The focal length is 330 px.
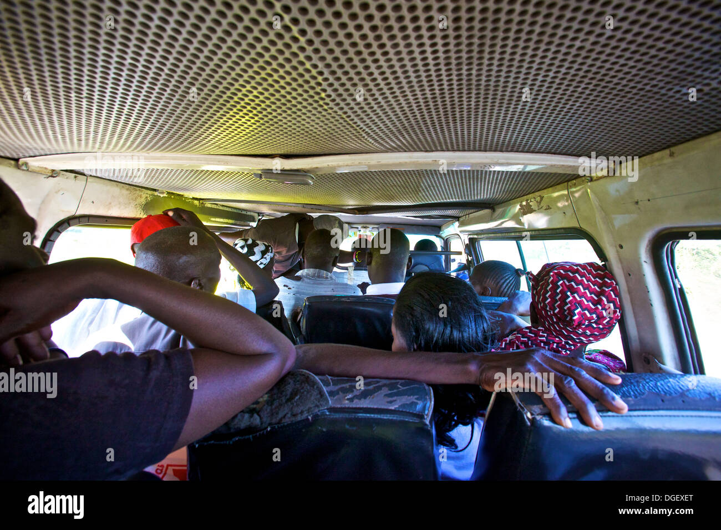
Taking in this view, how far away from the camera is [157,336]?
1834 mm

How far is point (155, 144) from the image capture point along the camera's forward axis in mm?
1747

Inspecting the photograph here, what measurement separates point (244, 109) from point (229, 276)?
170 inches

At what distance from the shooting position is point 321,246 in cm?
401

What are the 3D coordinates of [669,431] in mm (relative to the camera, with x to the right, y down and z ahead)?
(724, 391, 782)

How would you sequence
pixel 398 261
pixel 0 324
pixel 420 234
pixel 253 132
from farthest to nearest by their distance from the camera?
pixel 420 234 > pixel 398 261 > pixel 253 132 > pixel 0 324

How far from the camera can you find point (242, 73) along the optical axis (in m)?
1.04

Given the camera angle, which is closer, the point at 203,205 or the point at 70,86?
the point at 70,86

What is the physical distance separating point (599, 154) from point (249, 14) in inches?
69.1

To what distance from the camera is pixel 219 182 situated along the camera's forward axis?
2.72 metres

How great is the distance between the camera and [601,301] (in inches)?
61.7

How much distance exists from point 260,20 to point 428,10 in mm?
399

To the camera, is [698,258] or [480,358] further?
[698,258]

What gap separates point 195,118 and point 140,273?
2.62 ft

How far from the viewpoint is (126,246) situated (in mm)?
3186

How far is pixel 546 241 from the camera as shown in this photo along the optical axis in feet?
10.4

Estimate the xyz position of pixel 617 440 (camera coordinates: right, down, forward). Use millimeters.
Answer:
(603, 413, 784)

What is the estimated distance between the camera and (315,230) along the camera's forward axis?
4.15 meters

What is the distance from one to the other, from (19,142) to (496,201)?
3.40 metres

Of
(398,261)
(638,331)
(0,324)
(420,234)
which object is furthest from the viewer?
(420,234)

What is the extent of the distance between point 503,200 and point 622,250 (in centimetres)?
141

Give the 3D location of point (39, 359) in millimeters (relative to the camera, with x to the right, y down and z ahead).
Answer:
(-966, 284, 1003)

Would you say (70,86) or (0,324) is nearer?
(0,324)
